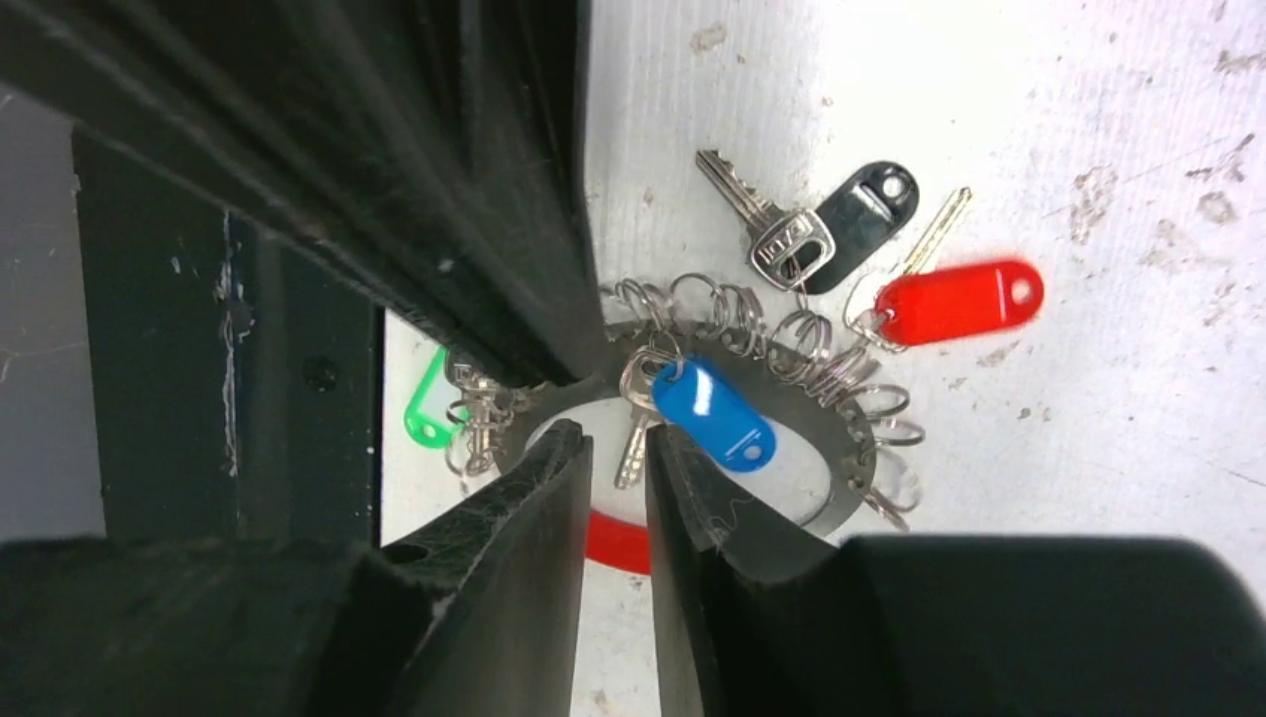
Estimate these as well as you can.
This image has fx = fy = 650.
Input: Is the red key at <969, 299> lost if only the left half of the frame is kept?
[A] no [B] yes
Output: [B]
Input: Split the photo with one vertical cut so the blue key at <700, 404> and the red key at <969, 299> land in different parts: is the red key at <969, 299> in the left or right part?
[A] right [B] left
Output: [A]
